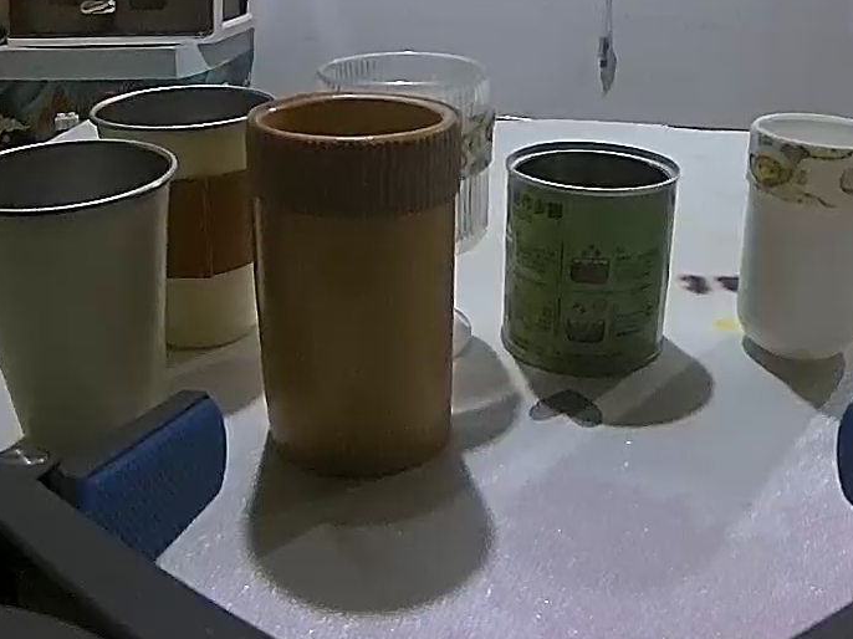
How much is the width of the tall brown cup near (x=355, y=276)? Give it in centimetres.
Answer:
about 6.6 centimetres
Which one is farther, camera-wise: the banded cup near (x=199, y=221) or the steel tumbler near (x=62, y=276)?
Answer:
the banded cup
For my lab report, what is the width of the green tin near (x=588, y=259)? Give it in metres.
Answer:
about 0.070 metres
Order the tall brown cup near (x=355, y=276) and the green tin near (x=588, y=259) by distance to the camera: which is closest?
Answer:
the tall brown cup
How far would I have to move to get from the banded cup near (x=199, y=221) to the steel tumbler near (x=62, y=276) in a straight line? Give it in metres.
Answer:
about 0.105 metres
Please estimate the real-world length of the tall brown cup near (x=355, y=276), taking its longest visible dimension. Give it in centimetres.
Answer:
about 13.5 centimetres
